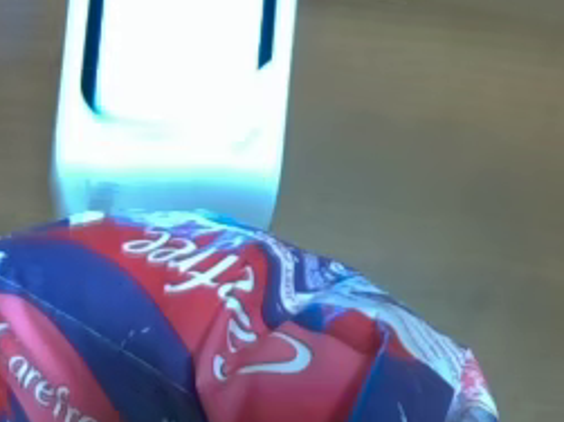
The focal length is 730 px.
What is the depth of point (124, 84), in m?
0.29
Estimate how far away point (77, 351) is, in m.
0.11
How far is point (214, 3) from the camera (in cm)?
29.6
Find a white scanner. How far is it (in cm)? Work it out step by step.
Position in the image: (178, 46)
Opposite edges: (64, 50), (290, 72)
Size in the image = sqrt((290 - 64)^2 + (72 - 50)^2) = 227 px
True size ≈ 8.9 cm
Depth = focal length * true size / size in the image = 730 * 8.9 / 227 = 28.6 cm
